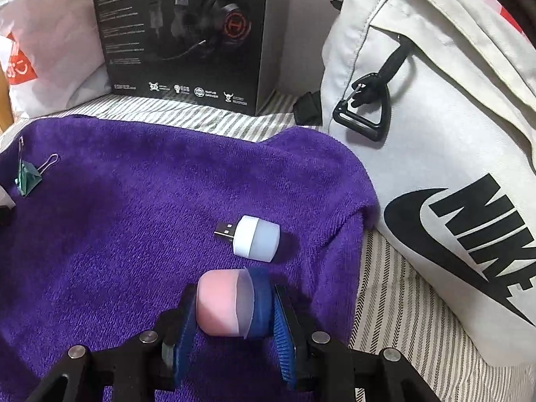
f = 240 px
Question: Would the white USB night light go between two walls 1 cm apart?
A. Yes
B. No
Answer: B

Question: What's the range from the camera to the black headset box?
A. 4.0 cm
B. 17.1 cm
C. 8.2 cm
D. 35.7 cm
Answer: B

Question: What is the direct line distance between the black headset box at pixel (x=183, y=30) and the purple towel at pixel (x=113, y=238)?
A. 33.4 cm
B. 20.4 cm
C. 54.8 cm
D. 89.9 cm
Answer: B

